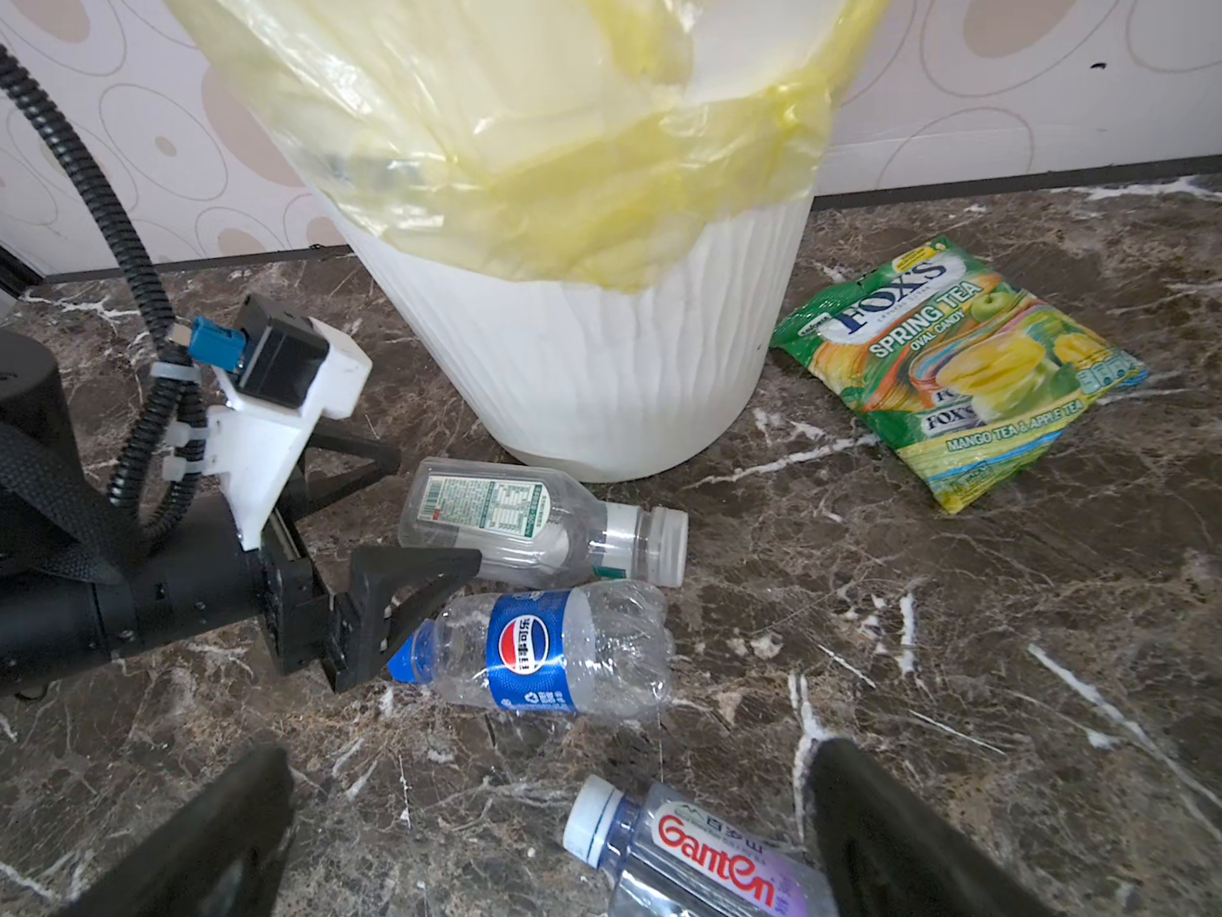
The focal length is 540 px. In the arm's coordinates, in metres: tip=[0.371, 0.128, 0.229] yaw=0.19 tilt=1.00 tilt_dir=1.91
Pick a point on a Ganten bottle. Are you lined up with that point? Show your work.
Ganten bottle: pixel (699, 870)
Where the gripper would land if lowered vertically: (643, 783)
Error right in the image ≈ 0.024 m
Error up in the image ≈ -0.030 m
Image right, in the arm's axes = (cos(yaw), sin(yaw)) = (cos(0.19), sin(0.19)) = (0.982, 0.189)
Image up, in the arm's axes = (-sin(yaw), cos(yaw)) = (-0.189, 0.982)
Move = error right * image right + error up * image up = 0.024 * (0.982, 0.189) + (-0.030) * (-0.189, 0.982) = (0.029, -0.025) m
Target = tip + move = (0.371, 0.128) + (0.029, -0.025) = (0.400, 0.103) m
Distance to move = sqrt(0.029^2 + (-0.025)^2) = 0.038 m
Lined up (within 0.02 m)? 0.038 >= 0.02, so no
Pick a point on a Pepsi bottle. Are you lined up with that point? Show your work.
Pepsi bottle: pixel (533, 646)
Where the gripper would land if lowered vertically: (643, 783)
Error right in the image ≈ -0.043 m
Error up in the image ≈ 0.054 m
Image right, in the arm's axes = (cos(yaw), sin(yaw)) = (cos(0.19), sin(0.19)) = (0.982, 0.189)
Image up, in the arm's axes = (-sin(yaw), cos(yaw)) = (-0.189, 0.982)
Move = error right * image right + error up * image up = -0.043 * (0.982, 0.189) + 0.054 * (-0.189, 0.982) = (-0.052, 0.045) m
Target = tip + move = (0.371, 0.128) + (-0.052, 0.045) = (0.319, 0.173) m
Distance to move = sqrt((-0.052)^2 + 0.045^2) = 0.069 m
Lined up (within 0.02 m)? 0.069 >= 0.02, so no
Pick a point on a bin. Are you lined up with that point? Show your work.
Bin: pixel (615, 380)
Where the gripper would land if lowered vertically: (643, 783)
Error right in the image ≈ 0.010 m (measured parallel to the ground, though from here the point appears left of the landing spot)
Error up in the image ≈ 0.150 m
Image right, in the arm's axes = (cos(yaw), sin(yaw)) = (cos(0.19), sin(0.19)) = (0.982, 0.189)
Image up, in the arm's axes = (-sin(yaw), cos(yaw)) = (-0.189, 0.982)
Move = error right * image right + error up * image up = 0.010 * (0.982, 0.189) + 0.150 * (-0.189, 0.982) = (-0.019, 0.149) m
Target = tip + move = (0.371, 0.128) + (-0.019, 0.149) = (0.352, 0.277) m
Distance to move = sqrt((-0.019)^2 + 0.149^2) = 0.150 m
Lined up (within 0.02 m)? 0.150 >= 0.02, so no
